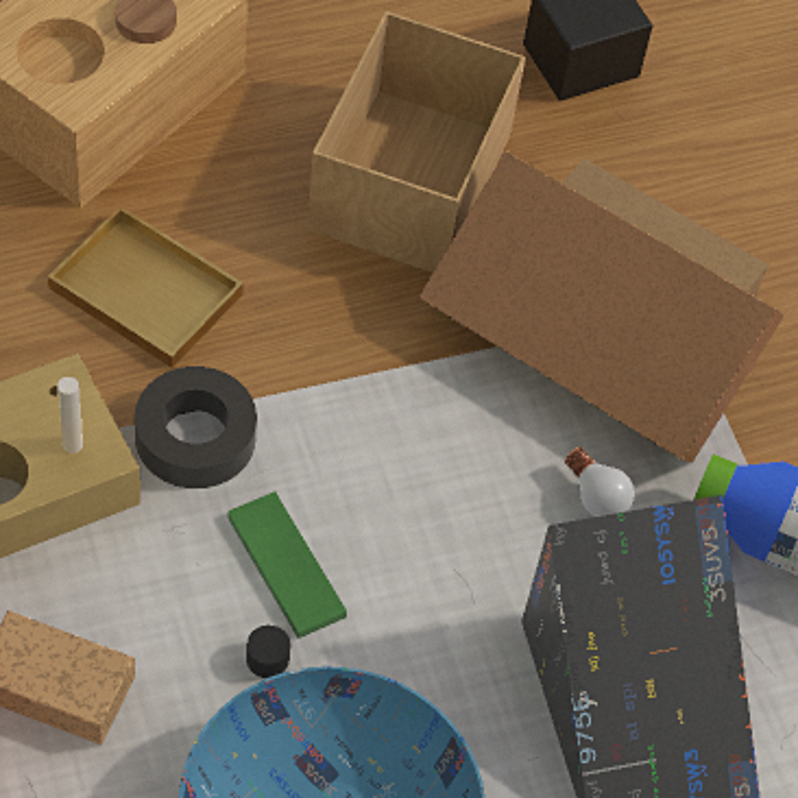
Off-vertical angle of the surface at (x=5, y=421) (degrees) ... 90 deg
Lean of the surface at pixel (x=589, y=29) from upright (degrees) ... 88 deg
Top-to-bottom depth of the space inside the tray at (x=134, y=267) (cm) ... 0.8 centimeters
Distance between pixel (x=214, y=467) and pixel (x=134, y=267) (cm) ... 14.1 centimeters
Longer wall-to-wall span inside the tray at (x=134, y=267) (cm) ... 7.7 centimeters
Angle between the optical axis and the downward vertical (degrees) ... 35 deg
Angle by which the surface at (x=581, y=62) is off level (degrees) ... 90 deg
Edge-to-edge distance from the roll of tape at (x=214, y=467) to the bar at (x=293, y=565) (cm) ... 1.9 centimeters
